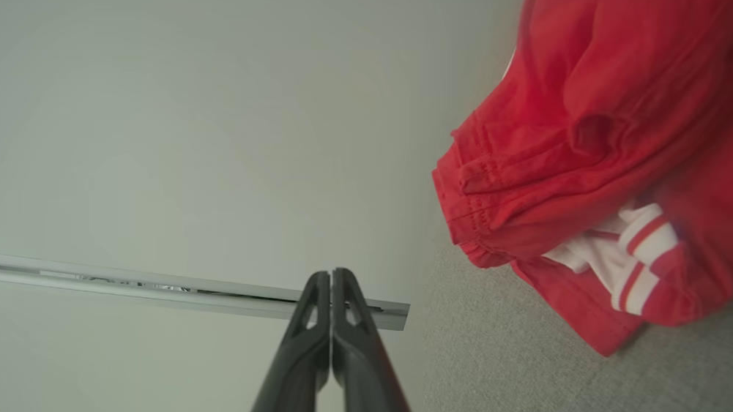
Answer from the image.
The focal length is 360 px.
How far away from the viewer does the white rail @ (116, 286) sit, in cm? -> I'd estimate 61.7 centimetres.
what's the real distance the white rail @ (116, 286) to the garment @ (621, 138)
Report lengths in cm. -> Around 75.5 centimetres, point to point.
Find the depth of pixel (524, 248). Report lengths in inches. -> It's 6.9 inches away.
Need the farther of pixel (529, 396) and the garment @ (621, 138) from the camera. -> Pixel (529, 396) is further.
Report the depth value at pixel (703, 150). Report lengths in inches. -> The camera is 5.5 inches from pixel (703, 150).
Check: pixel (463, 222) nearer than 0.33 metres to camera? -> yes
